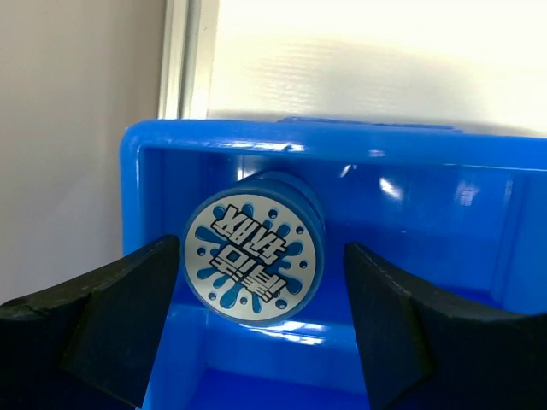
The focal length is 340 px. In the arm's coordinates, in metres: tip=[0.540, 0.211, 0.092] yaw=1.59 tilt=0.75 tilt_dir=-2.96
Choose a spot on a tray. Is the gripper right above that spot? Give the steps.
Tray: at (342, 142)
Where the gripper would land: (259, 245)
Gap right in the picture ≈ 0.034 m
Gap up in the picture ≈ 0.044 m
Picture right, in the arm's axes = (cos(yaw), sin(yaw)) = (cos(1.59), sin(1.59)) = (-0.019, 1.000)
Picture up, in the arm's axes = (-sin(yaw), cos(yaw)) = (-1.000, -0.019)
Move = gap right × picture right + gap up × picture up = 0.034 × (-0.019, 1.000) + 0.044 × (-1.000, -0.019) = (-0.045, 0.033) m
Goal = tip + move = (0.540, 0.211) + (-0.045, 0.033) = (0.495, 0.244) m
Length of the move = √((-0.045)² + 0.033²) = 0.056 m
Lined up (within 0.02 m)? 0.056 ≥ 0.02, so no
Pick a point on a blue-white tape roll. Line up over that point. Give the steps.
Blue-white tape roll: at (254, 248)
Where the gripper would land: (259, 245)
Gap right in the picture ≈ -0.001 m
Gap up in the picture ≈ 0.001 m
Picture right, in the arm's axes = (cos(yaw), sin(yaw)) = (cos(1.59), sin(1.59)) = (-0.019, 1.000)
Picture up, in the arm's axes = (-sin(yaw), cos(yaw)) = (-1.000, -0.019)
Move = gap right × picture right + gap up × picture up = -0.001 × (-0.019, 1.000) + 0.001 × (-1.000, -0.019) = (-0.001, -0.001) m
Goal = tip + move = (0.540, 0.211) + (-0.001, -0.001) = (0.539, 0.210) m
Length of the move = √((-0.001)² + (-0.001)²) = 0.001 m
Already lined up (within 0.02 m)? 0.001 < 0.02, so yes
